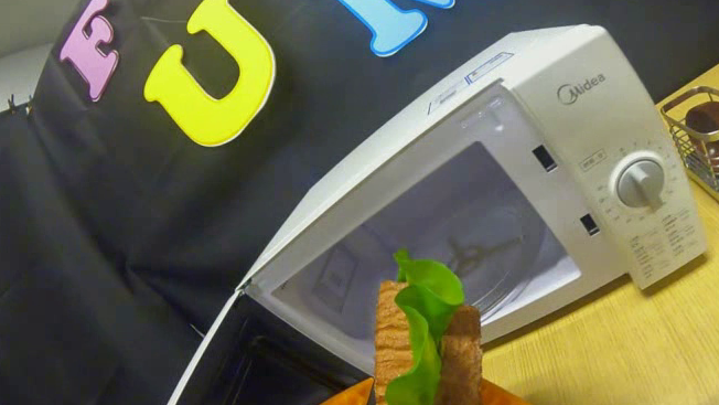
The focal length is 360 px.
the white microwave located at <581, 116> z distance from camera ... 7.1 inches
camera distance the spot at pixel <644, 54> minus the spot at pixel <565, 402> ... 8.0 inches
the spot at pixel <363, 32>/the spot at pixel <578, 161> farther from lens ... the spot at pixel <363, 32>
depth order the spot at pixel <611, 55> vs the spot at pixel <624, 149> - farther ... the spot at pixel <624, 149>
